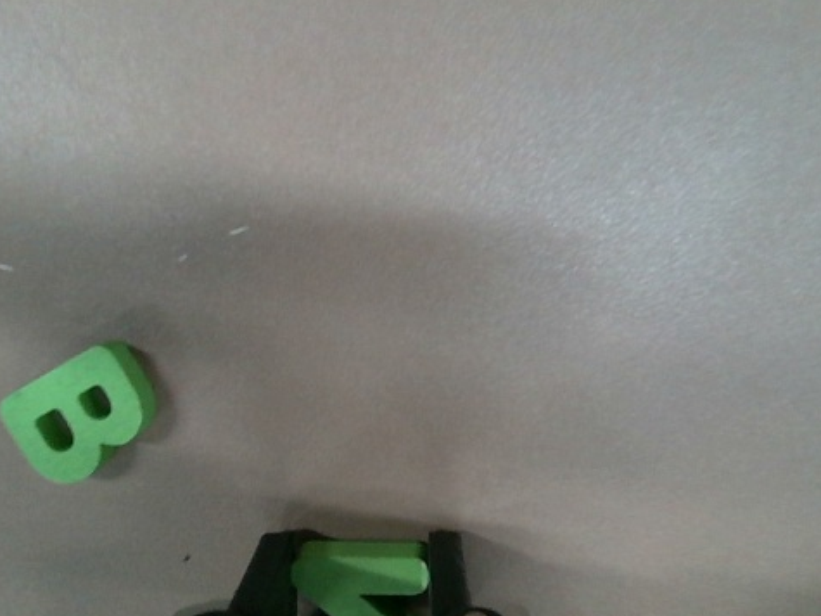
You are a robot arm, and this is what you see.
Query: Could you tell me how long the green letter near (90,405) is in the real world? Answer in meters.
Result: ~0.033 meters
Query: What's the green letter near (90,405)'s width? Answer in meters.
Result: ~0.023 meters
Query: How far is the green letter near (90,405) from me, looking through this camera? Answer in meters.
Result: ~0.151 meters
